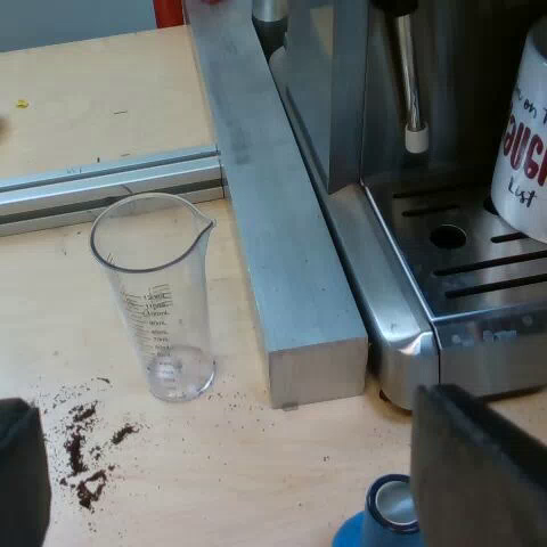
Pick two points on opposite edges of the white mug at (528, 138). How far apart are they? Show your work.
Actual span: about 10.1 cm
Opposite edges: (528, 35), (528, 235)
Span in pixels = 235 - 35 = 200 px
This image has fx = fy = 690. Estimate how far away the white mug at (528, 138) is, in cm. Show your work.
Distance = focal length * actual span / span in pixels = 690 * 10.1 / 200 = 34.8 cm
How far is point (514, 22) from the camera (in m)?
0.355
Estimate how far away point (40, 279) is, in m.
0.476
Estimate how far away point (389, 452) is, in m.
0.357
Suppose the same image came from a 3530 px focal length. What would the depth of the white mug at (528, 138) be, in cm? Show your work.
Distance = focal length * actual span / span in pixels = 3530 * 10.1 / 200 = 178.3 cm
